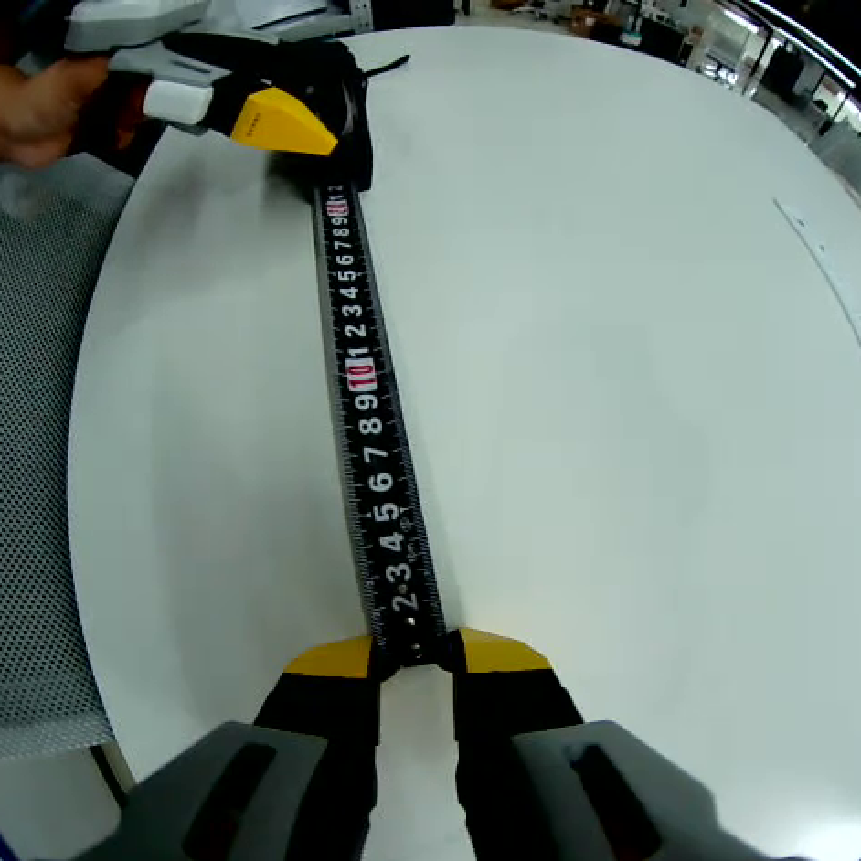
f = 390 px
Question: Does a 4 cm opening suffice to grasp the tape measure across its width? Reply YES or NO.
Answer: YES.

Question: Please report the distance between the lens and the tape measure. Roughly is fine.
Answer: 12 cm.

